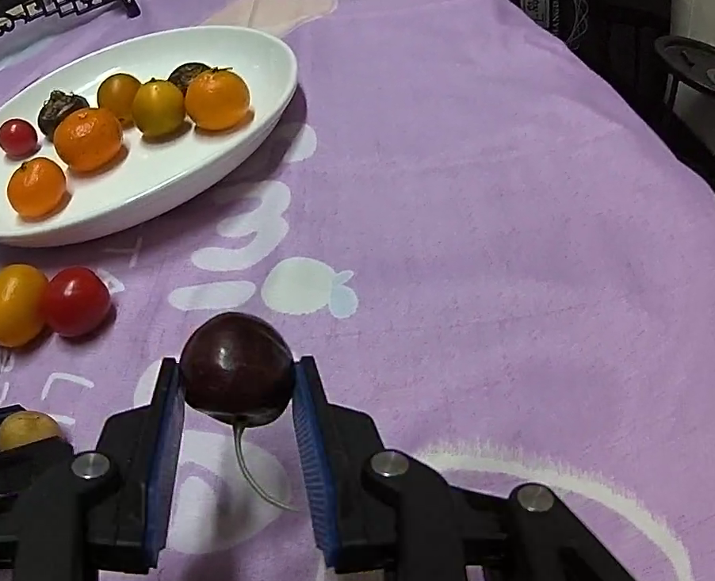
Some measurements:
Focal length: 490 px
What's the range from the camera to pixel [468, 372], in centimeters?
Looks like 17.3 cm.
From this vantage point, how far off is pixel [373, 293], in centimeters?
I'd say 19.9 cm.
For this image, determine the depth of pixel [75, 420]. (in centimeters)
Pixel [75, 420] sits about 16.9 cm away.
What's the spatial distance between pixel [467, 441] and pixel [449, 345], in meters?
Around 0.039 m, point to point.
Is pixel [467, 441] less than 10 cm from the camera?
No.
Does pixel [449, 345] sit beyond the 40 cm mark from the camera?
No.
